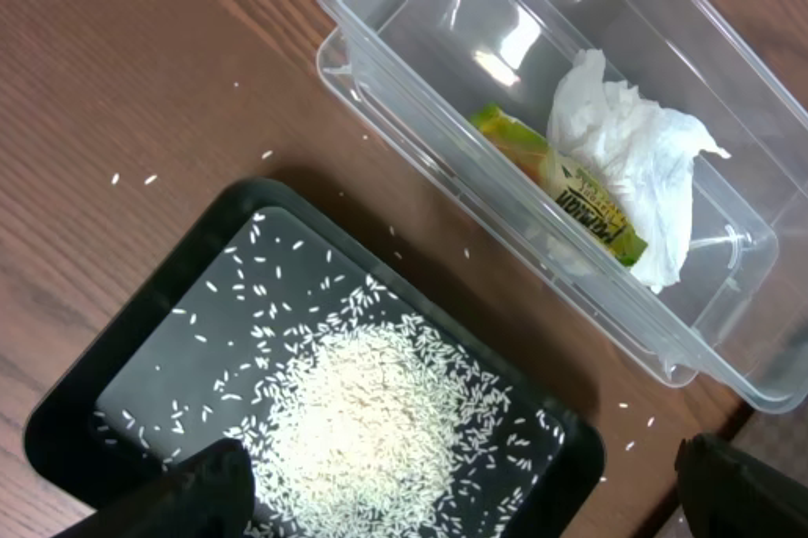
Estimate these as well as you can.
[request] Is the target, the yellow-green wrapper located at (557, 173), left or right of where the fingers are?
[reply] right
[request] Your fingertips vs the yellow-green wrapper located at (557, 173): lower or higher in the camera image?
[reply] lower
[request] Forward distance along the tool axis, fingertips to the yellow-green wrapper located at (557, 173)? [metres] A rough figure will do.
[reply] 0.23 m
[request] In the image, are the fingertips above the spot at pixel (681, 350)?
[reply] no
